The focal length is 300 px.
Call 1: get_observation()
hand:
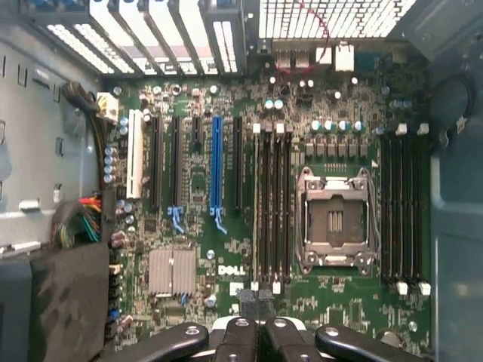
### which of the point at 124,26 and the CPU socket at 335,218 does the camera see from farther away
That's the CPU socket at 335,218.

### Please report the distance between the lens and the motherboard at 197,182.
Maybe 300 mm.

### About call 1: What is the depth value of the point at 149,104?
It's 305 mm away.

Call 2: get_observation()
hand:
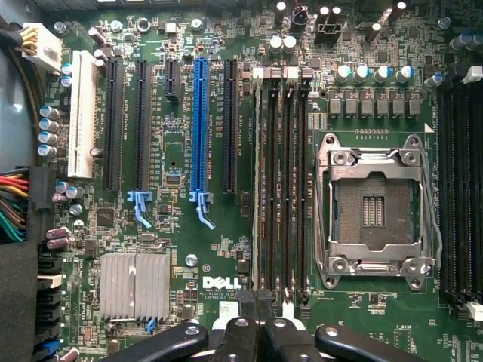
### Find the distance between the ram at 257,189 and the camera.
Maybe 200 mm.

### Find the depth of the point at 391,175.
It's 193 mm away.

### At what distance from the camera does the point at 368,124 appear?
Somewhere near 203 mm.

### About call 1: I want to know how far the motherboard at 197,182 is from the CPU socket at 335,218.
Around 140 mm, point to point.

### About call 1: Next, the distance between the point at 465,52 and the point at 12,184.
Somewhere around 345 mm.

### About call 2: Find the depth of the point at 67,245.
Roughly 208 mm.

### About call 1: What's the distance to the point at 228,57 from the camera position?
About 262 mm from the camera.

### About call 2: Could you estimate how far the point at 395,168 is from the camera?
The camera is 194 mm from the point at 395,168.

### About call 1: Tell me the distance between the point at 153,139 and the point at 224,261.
My estimate is 141 mm.

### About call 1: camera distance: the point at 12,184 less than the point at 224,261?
yes

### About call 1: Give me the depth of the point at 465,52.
227 mm from the camera.

